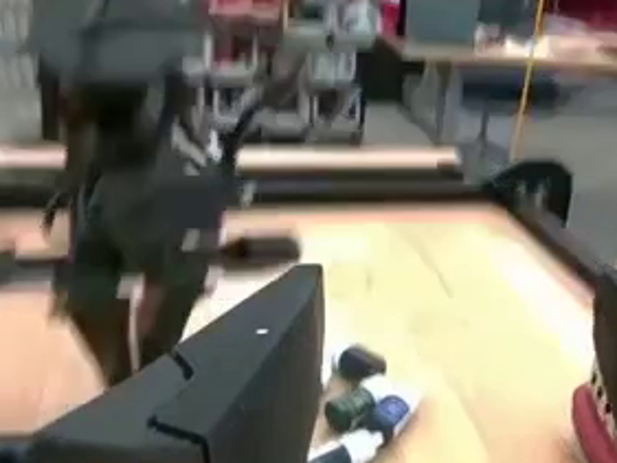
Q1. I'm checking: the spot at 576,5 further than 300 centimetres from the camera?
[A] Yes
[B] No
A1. [A] Yes

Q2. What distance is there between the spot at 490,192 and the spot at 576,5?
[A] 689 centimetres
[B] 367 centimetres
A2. [B] 367 centimetres

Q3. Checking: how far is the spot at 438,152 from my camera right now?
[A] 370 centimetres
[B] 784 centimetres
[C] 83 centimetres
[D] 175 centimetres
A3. [C] 83 centimetres

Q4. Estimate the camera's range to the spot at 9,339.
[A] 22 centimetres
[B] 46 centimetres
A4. [B] 46 centimetres

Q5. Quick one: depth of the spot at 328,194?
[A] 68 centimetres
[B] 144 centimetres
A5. [A] 68 centimetres

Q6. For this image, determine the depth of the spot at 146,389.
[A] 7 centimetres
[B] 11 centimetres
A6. [A] 7 centimetres

